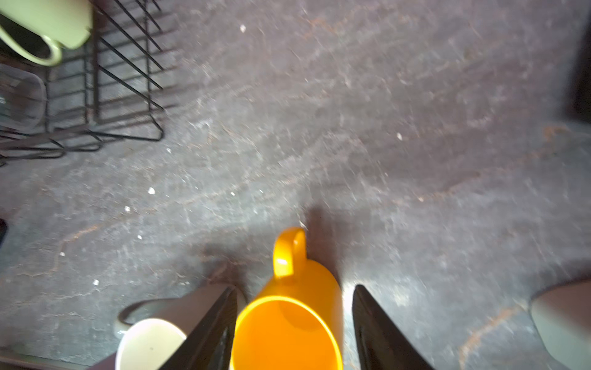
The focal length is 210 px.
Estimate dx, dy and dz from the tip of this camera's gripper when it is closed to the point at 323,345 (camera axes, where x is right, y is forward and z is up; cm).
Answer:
(2.8, 9.3, -8.8)

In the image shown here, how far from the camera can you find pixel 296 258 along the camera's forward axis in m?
0.17

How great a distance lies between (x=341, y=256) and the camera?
0.758ft

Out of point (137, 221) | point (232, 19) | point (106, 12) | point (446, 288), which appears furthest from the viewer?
point (106, 12)

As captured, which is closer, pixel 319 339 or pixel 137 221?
pixel 319 339

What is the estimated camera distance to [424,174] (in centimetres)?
21.6

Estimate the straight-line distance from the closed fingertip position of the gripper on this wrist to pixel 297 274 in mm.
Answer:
82

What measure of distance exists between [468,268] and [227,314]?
0.23 metres

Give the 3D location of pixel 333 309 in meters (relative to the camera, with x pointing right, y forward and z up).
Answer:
(0.034, 0.165, -0.095)

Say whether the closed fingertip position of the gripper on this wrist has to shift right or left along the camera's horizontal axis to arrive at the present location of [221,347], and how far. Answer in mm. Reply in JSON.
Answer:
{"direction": "left", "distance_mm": 27}

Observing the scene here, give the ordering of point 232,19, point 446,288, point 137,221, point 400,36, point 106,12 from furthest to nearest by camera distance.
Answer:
point 106,12 > point 137,221 > point 232,19 > point 400,36 > point 446,288

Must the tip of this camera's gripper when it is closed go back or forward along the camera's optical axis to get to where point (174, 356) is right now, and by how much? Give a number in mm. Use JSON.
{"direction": "back", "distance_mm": 35}

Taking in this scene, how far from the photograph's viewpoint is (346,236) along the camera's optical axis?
23.1cm

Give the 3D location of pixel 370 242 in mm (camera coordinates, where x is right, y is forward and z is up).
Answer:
(85, 225, -62)

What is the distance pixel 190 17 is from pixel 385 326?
0.39m

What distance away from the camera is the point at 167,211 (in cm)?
28.7

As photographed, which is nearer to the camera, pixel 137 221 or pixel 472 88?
pixel 472 88

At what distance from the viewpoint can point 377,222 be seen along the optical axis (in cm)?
22.4

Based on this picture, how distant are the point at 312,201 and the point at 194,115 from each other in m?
0.19

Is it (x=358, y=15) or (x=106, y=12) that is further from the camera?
(x=106, y=12)

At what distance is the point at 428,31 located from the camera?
0.726 feet

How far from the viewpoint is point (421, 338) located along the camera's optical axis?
0.687ft

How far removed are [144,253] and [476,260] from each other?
399 millimetres

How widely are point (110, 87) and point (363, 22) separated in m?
0.38

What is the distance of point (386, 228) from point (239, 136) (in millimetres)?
201

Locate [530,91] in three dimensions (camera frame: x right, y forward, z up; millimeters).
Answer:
(229, 198, 80)

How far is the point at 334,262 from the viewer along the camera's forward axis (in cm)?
23.3
